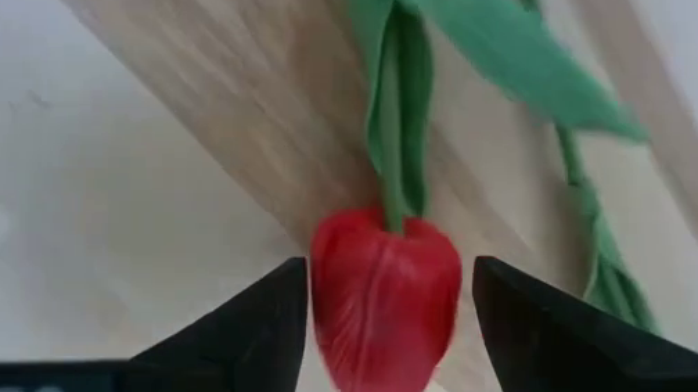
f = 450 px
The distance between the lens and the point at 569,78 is 11.1 centimetres.
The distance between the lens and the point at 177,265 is 11.5 centimetres.
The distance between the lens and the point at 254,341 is 6.6 centimetres.
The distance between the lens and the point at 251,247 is 11.7 centimetres.
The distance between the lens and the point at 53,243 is 10.8 centimetres.
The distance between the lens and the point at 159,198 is 10.9 centimetres.
